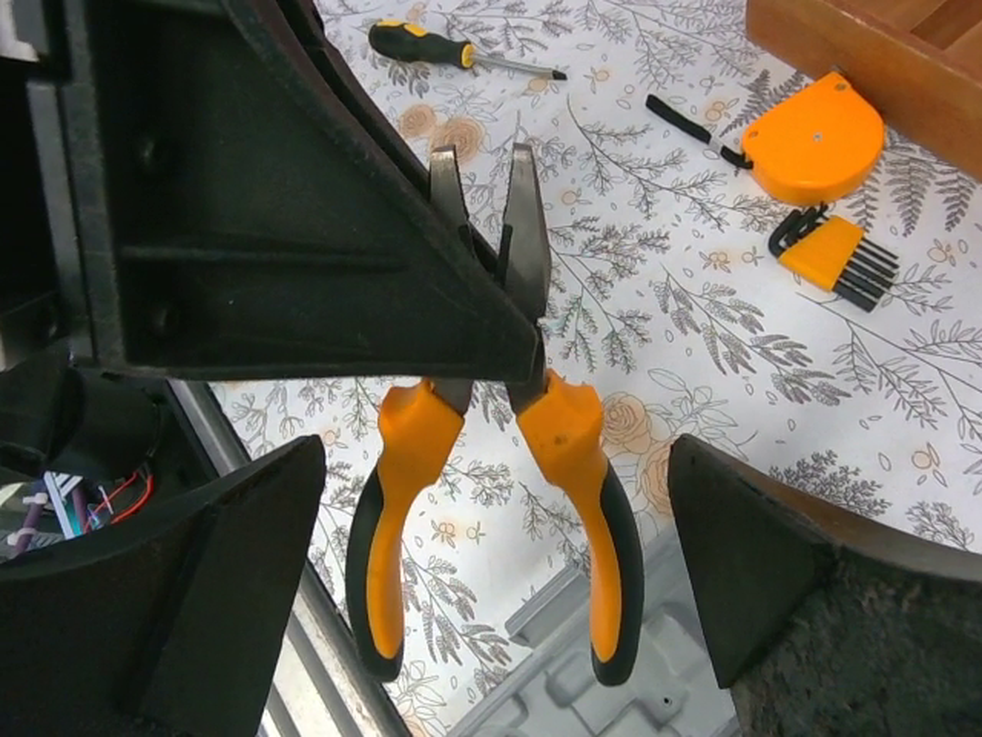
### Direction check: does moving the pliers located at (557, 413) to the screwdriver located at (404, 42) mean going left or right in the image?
left

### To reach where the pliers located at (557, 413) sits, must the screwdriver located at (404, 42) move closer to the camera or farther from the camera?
closer

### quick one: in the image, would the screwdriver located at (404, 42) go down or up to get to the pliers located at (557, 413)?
down

